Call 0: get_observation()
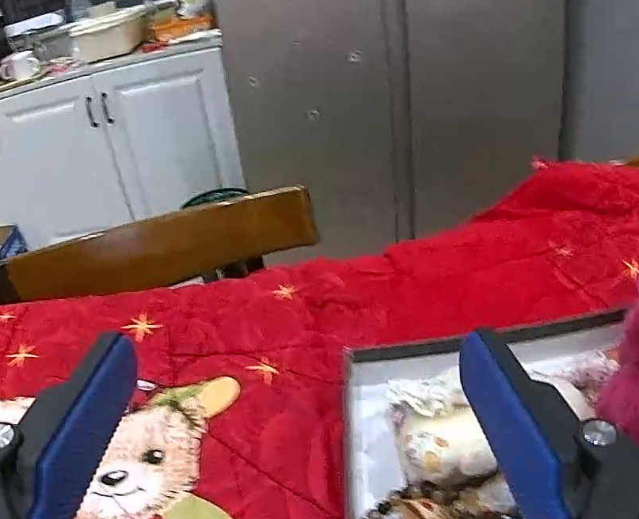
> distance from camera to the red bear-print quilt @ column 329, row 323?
That's 39.5 cm.
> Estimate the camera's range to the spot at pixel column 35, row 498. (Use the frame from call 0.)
Estimated at 6.5 cm.
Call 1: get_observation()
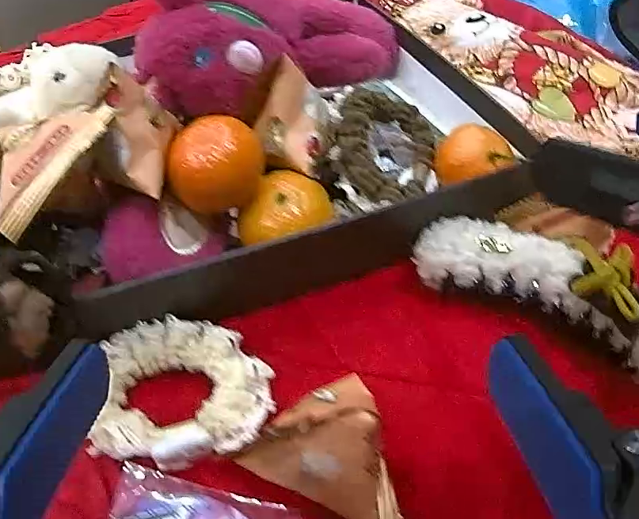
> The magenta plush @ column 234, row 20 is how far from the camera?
It's roughly 20.4 cm from the lens.
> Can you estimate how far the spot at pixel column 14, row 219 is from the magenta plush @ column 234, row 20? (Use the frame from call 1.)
~13.3 cm
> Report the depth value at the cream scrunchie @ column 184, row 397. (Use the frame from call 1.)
The depth is 17.4 cm.
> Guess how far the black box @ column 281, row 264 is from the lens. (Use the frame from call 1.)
18.2 cm from the camera.
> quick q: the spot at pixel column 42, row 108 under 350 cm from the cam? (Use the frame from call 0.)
Yes
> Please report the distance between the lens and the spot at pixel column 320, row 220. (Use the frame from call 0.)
Approximately 132.3 cm.
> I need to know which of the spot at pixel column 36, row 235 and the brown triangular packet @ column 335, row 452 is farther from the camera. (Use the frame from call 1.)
Looks like the spot at pixel column 36, row 235.
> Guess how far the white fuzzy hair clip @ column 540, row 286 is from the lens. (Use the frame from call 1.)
It's roughly 18.2 cm from the lens.
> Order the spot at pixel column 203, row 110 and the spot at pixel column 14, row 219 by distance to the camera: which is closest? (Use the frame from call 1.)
The spot at pixel column 14, row 219 is closer.
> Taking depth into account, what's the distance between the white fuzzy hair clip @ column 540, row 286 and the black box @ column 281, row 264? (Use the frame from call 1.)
Approximately 10.3 cm.
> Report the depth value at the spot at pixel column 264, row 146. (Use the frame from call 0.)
118.5 cm or so.
